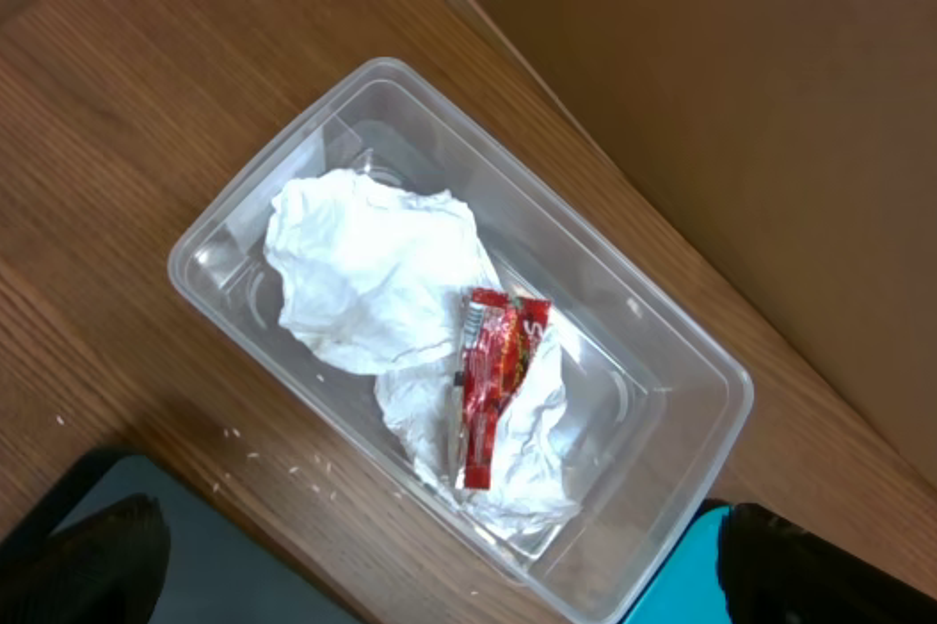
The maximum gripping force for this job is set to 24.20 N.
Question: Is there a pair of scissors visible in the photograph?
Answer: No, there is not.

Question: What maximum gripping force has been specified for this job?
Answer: 24.20 N

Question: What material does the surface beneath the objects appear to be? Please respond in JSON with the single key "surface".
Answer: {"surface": "brown wood grain"}

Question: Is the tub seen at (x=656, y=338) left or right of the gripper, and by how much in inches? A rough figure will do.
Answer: right by 6 inches

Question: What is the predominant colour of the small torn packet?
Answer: Red

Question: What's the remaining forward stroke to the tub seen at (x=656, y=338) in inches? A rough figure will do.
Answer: 11 inches

